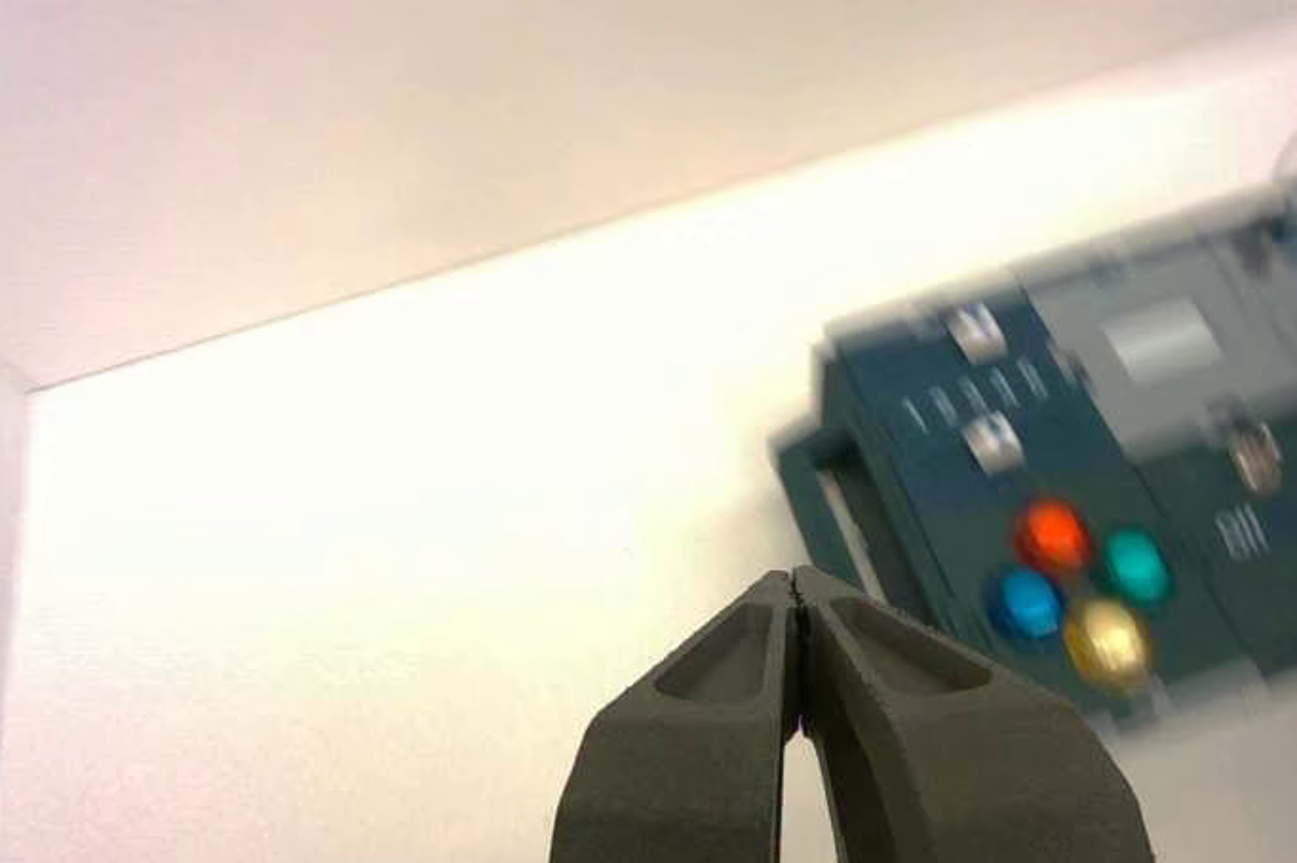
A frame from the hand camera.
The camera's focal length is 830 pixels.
Panning which way, left or right, would bring the green domed button at column 1134, row 561 through the centre of the view before it exits?
right

If the green domed button at column 1134, row 561 were slid sideways to the nearer side edge of the photo, which edge would it reach, right or left?
right

